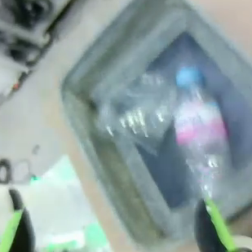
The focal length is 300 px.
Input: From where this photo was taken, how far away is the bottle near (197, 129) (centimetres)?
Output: 32.1 centimetres
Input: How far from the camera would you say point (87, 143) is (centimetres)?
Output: 39.1 centimetres
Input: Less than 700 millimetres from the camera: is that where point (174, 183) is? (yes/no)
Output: Yes
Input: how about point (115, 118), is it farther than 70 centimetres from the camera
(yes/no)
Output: No
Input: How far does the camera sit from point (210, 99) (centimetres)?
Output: 36.0 centimetres
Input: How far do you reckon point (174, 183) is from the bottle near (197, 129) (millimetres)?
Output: 96 millimetres
